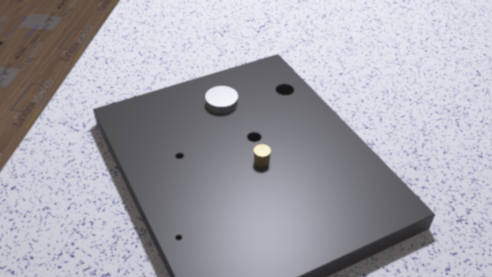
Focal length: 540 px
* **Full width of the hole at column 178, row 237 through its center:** 0.4 cm
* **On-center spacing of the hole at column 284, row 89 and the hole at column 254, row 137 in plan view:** 5.7 cm
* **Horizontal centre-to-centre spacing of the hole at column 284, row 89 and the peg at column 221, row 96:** 4.9 cm
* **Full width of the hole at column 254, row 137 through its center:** 1.0 cm
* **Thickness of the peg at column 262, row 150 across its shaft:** 1.0 cm
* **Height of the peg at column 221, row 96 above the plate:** 0.7 cm
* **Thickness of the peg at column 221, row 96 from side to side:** 2.3 cm
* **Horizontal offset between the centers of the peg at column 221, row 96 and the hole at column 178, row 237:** 12.1 cm
